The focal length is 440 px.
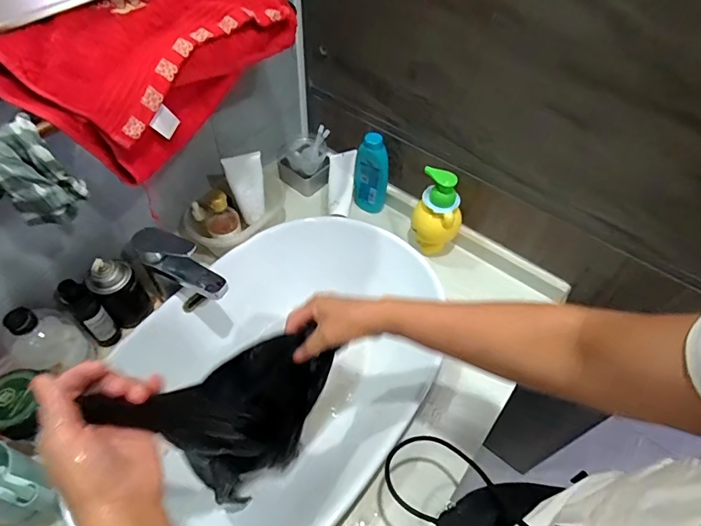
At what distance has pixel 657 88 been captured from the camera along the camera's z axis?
487 millimetres

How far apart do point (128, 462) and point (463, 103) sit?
61.3 cm

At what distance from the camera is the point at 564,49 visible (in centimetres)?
51.9

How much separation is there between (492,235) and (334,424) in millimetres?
421

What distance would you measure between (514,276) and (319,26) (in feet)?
1.780

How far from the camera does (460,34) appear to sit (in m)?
0.597

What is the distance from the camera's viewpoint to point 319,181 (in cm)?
89.1

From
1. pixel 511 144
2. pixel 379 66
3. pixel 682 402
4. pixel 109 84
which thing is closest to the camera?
pixel 682 402

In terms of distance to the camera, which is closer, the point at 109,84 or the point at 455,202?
the point at 109,84

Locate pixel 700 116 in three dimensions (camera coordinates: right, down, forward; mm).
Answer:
(384, -161, 486)

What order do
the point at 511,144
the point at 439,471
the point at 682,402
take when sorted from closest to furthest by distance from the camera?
the point at 682,402, the point at 439,471, the point at 511,144

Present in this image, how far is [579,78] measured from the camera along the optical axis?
21.06 inches

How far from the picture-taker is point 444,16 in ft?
1.958

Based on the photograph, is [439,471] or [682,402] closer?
[682,402]

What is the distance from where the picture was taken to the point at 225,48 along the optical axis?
1.701ft

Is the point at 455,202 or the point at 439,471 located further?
the point at 455,202

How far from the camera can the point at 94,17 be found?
1.539 ft

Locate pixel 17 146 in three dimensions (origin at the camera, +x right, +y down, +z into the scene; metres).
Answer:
(-0.298, -0.104, 0.399)

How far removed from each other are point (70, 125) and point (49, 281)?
1.068ft

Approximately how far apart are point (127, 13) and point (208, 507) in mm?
620

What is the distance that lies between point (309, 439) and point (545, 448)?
36.12 inches

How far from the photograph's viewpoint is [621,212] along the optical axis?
1.993ft

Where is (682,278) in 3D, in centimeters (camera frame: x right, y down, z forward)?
(45.2, 2.1, 60.4)
